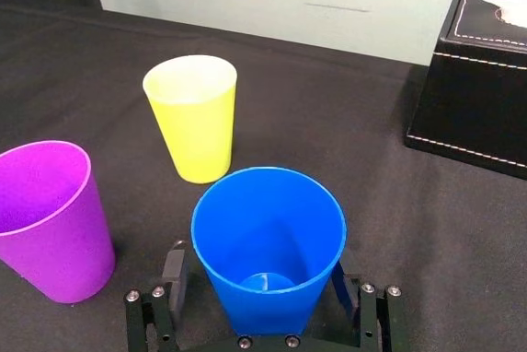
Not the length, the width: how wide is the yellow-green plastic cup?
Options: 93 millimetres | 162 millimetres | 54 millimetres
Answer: 54 millimetres
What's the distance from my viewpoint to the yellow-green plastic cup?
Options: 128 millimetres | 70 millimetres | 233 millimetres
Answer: 233 millimetres
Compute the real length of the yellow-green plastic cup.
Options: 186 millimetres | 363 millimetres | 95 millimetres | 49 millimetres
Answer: 95 millimetres
